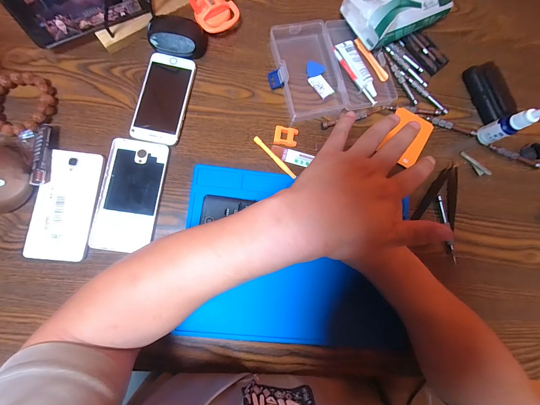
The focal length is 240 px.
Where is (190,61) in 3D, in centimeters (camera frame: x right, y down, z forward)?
(-12.0, -21.1, 35.6)

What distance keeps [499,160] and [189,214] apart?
1.628ft

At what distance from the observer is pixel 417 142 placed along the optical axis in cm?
37.5

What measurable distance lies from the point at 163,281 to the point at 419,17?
20.56 inches

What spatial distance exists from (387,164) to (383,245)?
0.080 m

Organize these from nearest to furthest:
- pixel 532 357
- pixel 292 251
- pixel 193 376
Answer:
pixel 292 251 < pixel 193 376 < pixel 532 357

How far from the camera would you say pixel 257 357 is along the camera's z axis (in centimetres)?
31.3

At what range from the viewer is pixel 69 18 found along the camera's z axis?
318 millimetres

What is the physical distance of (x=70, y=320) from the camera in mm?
201

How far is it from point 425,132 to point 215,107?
328 mm

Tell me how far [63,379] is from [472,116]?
606 mm

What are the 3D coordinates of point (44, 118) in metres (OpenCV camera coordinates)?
(-0.308, -0.115, 0.323)

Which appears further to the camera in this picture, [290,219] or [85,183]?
[85,183]

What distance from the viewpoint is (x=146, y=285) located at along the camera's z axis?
0.196 metres

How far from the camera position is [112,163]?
328 millimetres

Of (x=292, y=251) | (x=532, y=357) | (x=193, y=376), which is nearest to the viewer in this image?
(x=292, y=251)

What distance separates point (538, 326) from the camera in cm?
35.4

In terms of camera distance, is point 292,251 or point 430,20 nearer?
point 292,251

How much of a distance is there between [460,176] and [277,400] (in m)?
0.403

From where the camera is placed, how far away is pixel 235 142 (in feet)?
1.157

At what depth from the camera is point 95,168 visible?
320mm

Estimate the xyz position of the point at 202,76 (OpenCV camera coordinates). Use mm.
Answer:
(-103, -192, 362)

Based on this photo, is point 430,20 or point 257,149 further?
point 430,20
